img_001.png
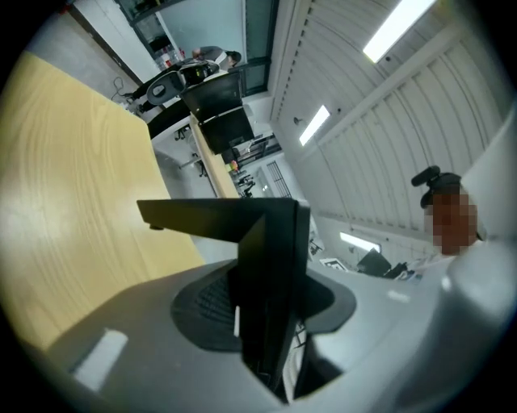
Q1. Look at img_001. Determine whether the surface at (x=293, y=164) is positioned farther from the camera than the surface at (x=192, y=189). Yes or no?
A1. yes

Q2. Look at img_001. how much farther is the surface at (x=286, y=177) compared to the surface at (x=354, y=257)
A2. 2.38 metres more distance.

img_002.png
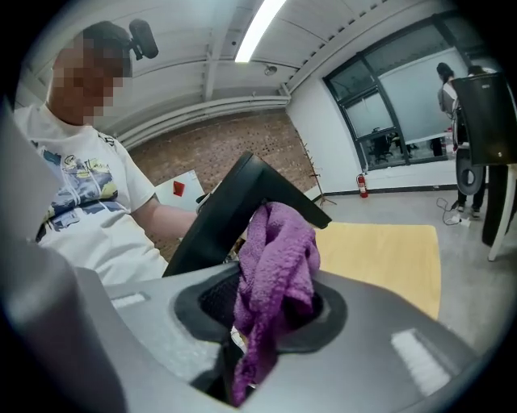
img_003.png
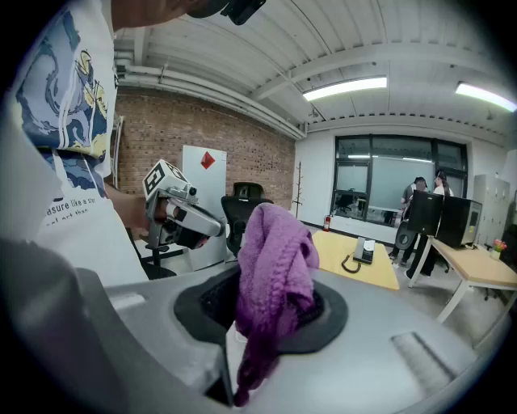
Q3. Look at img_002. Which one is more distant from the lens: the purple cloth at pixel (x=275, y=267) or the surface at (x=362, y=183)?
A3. My answer is the surface at (x=362, y=183).

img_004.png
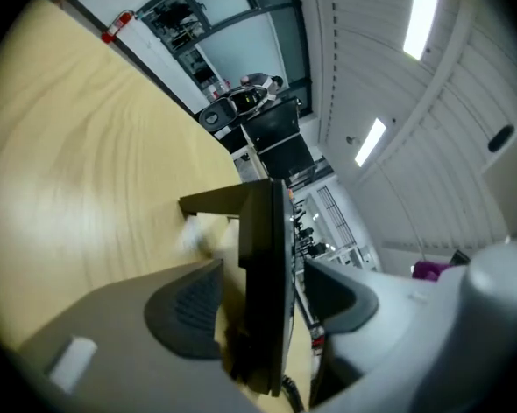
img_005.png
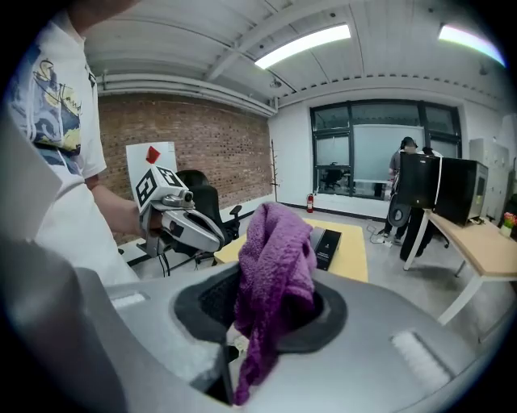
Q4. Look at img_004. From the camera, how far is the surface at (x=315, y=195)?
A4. It's 5.07 metres away.

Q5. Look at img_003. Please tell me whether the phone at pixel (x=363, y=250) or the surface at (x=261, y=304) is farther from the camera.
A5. The phone at pixel (x=363, y=250) is farther.

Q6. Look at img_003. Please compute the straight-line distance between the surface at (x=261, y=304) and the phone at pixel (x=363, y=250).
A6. roughly 0.76 metres

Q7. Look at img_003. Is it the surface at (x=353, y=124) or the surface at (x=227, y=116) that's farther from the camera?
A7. The surface at (x=353, y=124), I'd say.

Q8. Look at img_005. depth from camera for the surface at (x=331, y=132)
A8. 2.24 metres, roughly.

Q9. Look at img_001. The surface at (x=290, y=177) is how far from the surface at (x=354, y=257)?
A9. My estimate is 3.47 metres.

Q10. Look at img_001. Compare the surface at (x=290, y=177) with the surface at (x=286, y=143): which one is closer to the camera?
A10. The surface at (x=286, y=143) is closest.

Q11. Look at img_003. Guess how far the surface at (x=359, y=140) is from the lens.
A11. The depth is 2.30 metres.

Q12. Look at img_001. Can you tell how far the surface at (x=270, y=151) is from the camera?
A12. Roughly 4.38 metres from the viewpoint.

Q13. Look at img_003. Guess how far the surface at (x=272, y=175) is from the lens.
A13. Somewhere near 2.70 metres.

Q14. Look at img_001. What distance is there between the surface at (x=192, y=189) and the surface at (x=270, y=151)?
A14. About 3.38 metres, straight-line.

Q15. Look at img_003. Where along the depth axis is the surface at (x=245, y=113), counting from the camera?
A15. It's roughly 1.88 metres from the lens.

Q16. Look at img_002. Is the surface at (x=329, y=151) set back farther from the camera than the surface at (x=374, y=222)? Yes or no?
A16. yes

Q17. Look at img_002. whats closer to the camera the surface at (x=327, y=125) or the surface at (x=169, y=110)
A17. It's the surface at (x=169, y=110).

